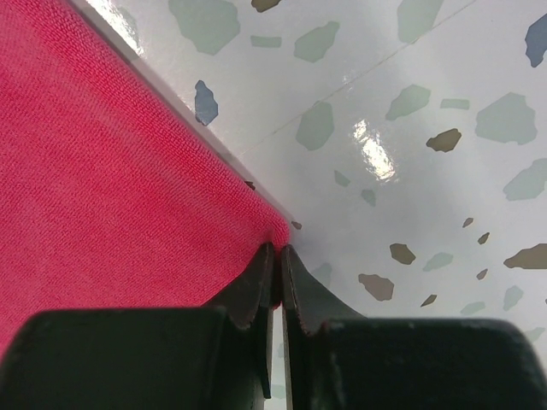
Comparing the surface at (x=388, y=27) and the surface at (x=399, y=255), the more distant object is the surface at (x=399, y=255).
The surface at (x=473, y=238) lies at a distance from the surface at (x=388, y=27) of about 9.5 centimeters.
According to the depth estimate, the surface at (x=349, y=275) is 15.7 centimeters from the camera.
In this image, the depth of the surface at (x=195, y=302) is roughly 16.3 centimeters.
